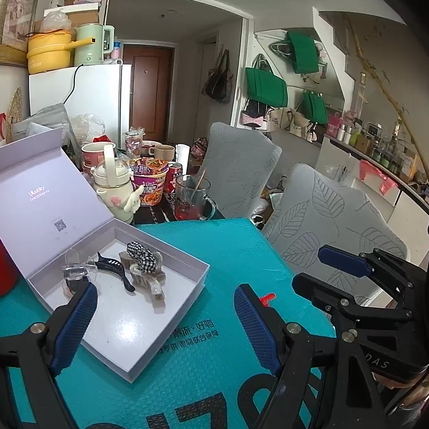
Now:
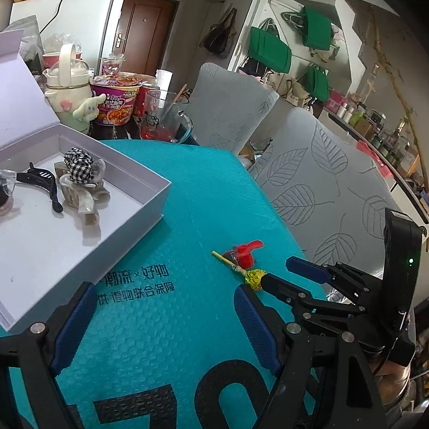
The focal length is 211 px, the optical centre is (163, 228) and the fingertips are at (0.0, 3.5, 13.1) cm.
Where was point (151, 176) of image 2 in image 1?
[195, 262]
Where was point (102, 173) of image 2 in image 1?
[160, 262]
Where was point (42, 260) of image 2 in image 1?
[127, 327]
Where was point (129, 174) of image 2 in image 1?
[179, 260]
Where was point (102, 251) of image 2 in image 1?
[174, 319]
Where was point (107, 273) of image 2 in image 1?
[174, 330]
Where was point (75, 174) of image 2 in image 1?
[145, 269]
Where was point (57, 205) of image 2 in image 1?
[130, 287]
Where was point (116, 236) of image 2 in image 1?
[181, 309]
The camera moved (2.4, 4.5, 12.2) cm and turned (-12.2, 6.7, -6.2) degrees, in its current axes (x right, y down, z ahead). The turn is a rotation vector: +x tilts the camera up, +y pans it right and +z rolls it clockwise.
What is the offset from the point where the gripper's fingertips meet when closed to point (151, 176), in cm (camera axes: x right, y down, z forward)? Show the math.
In image 1: (195, 262)
Lens distortion: small
Without the rotation = (195, 262) rotated by (12.2, -6.7, 6.2) degrees = (168, 219)
Disparity in y = 219 - 176 = 43 px
Pixels from centre = 219 - 228 = -9 px
Depth = (focal length * move down - pixels from centre * move ahead) / disparity = (211 * 4.5 - (-9) * 12.2) / 43 = (949.5 - (-109.8)) / 43 = 1059.3 / 43 = 24.6 cm
Right of the camera = (x - centre x) * depth / focal length = (151 - 163) * 24.6 / 211 = -1.4 cm
Down from the camera = (y - centre y) * depth / focal length = (176 - 228) * 24.6 / 211 = -6.1 cm
Offset = (right, down, depth) - fingertips = (-1.4, -6.1, 24.6) - (0.0, 3.5, 13.1) = (-1.4, -9.6, 11.5) cm
Between the fingers? no
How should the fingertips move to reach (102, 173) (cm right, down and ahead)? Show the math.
In image 1: (160, 262)
Lens distortion: too large to triangulate
Depth by eye: about 23.8 cm
Right of the camera: about -7.3 cm
Down from the camera: about -6.6 cm
Offset = (right, down, depth) - fingertips = (-7.3, -6.6, 23.8) - (0.0, 3.5, 13.1) = (-7.3, -10.1, 10.7) cm
Between the fingers? no
